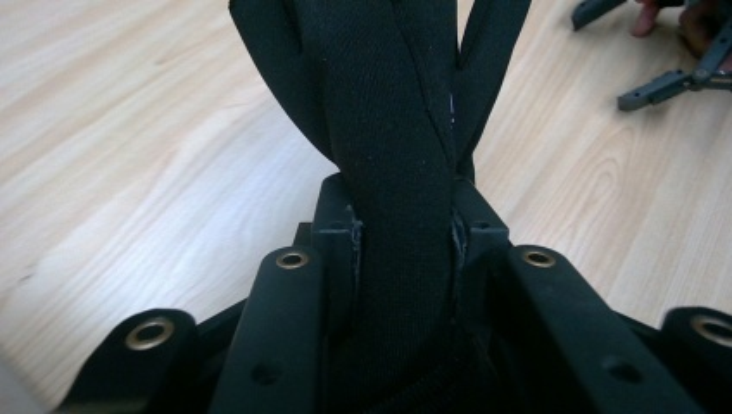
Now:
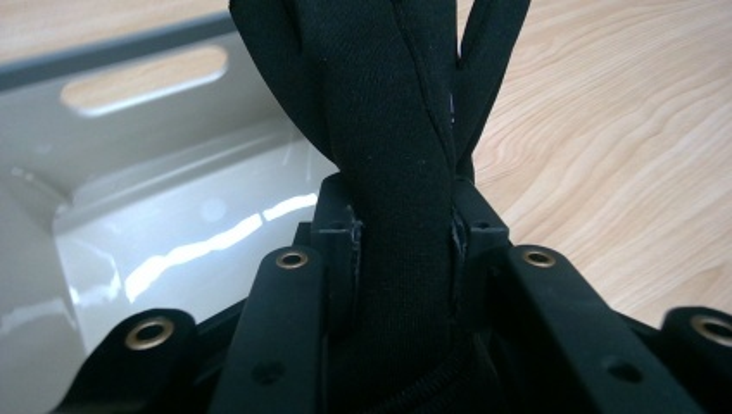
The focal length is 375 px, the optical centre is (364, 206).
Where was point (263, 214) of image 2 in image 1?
out of view
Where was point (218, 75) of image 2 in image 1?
out of view
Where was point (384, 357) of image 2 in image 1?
moved
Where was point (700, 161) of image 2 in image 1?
[505, 140]
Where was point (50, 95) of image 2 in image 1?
out of view
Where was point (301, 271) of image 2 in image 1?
on the gripper
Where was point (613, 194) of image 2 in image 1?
hidden
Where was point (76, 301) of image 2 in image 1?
out of view
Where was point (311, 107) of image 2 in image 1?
on the gripper
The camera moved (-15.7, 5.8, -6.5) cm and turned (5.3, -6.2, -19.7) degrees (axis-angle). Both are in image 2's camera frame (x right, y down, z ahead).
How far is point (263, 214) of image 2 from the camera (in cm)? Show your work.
Same point in image 1: out of view, so can't triangulate
Depth ~ 23.9 cm
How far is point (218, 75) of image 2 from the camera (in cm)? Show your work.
Same point in image 1: out of view, so can't triangulate
Depth ~ 21.6 cm
